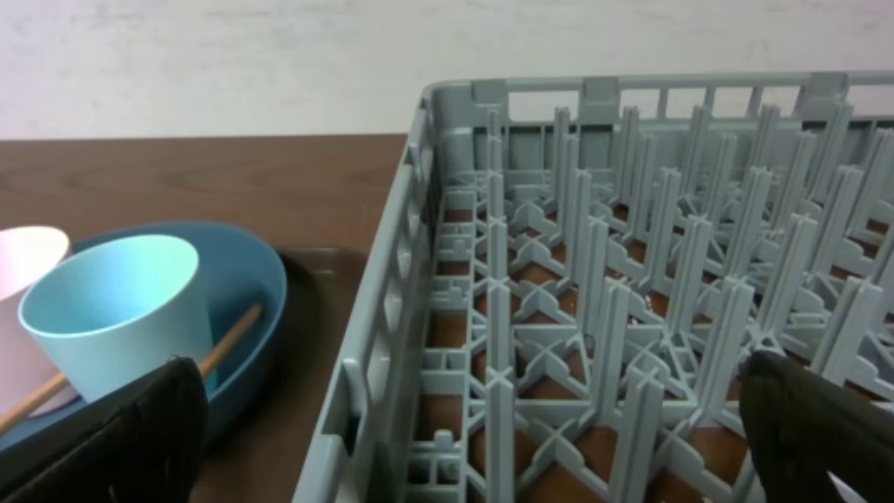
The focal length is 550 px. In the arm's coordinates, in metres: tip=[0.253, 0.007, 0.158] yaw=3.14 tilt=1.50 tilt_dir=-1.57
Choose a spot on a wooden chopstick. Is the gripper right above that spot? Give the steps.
Wooden chopstick: pixel (14, 416)
Where the gripper would land: below the image
Gap right in the image ~ -0.212 m
Gap up in the image ~ 0.100 m
Image right, in the arm's axes = (cos(yaw), sin(yaw)) = (cos(3.14), sin(3.14)) = (-1.000, 0.002)
Image up, in the arm's axes = (-sin(yaw), cos(yaw)) = (-0.002, -1.000)
Move = gap right * image right + gap up * image up = -0.212 * (-1.000, 0.002) + 0.100 * (-0.002, -1.000) = (0.212, -0.100) m
New position = tip + move = (0.253, 0.007) + (0.212, -0.100) = (0.465, -0.093) m
Length of the move = sqrt(0.212**2 + (-0.100)**2) = 0.234 m
Lined up (within 0.02 m)? 0.234 >= 0.02, so no
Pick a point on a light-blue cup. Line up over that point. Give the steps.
Light-blue cup: pixel (133, 331)
Where the gripper would land: below the image
Gap right in the image ~ -0.149 m
Gap up in the image ~ 0.112 m
Image right, in the arm's axes = (cos(yaw), sin(yaw)) = (cos(3.14), sin(3.14)) = (-1.000, 0.002)
Image up, in the arm's axes = (-sin(yaw), cos(yaw)) = (-0.002, -1.000)
Move = gap right * image right + gap up * image up = -0.149 * (-1.000, 0.002) + 0.112 * (-0.002, -1.000) = (0.149, -0.112) m
New position = tip + move = (0.253, 0.007) + (0.149, -0.112) = (0.402, -0.105) m
Length of the move = sqrt(0.149**2 + (-0.112)**2) = 0.186 m
Lined up before moving (within 0.02 m)? 0.186 >= 0.02, so no
